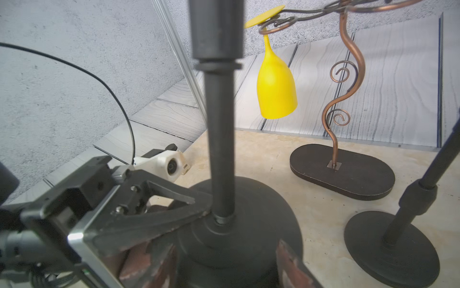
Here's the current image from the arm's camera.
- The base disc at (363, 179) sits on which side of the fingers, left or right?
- right
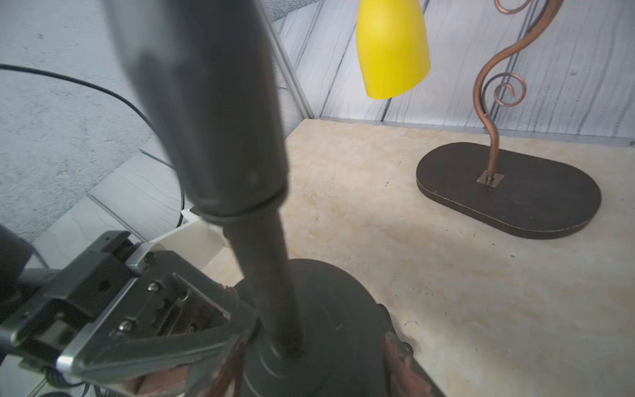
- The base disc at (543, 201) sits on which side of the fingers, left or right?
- right
